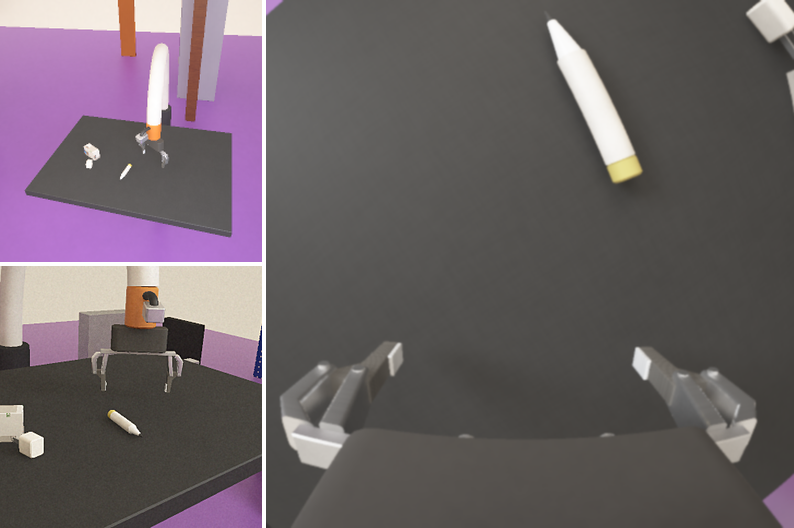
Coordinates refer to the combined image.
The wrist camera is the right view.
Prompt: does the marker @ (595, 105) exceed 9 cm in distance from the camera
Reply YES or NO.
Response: YES

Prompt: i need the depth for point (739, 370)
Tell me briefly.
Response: About 18.2 cm from the camera.

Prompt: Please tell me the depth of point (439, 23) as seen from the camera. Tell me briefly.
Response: About 13.8 cm from the camera.

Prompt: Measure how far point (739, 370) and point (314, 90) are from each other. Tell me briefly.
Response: About 30.3 cm.

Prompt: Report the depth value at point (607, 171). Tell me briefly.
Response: The depth is 15.7 cm.

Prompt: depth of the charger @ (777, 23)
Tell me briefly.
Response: It's 13.2 cm away.

